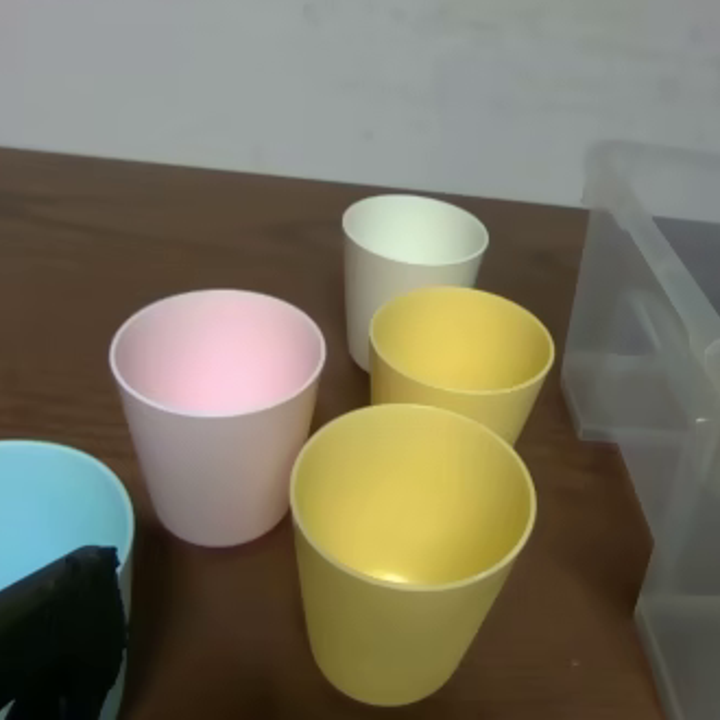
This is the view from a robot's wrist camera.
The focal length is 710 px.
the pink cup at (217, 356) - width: 62 millimetres
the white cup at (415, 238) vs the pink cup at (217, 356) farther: the white cup
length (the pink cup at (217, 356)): 100 millimetres
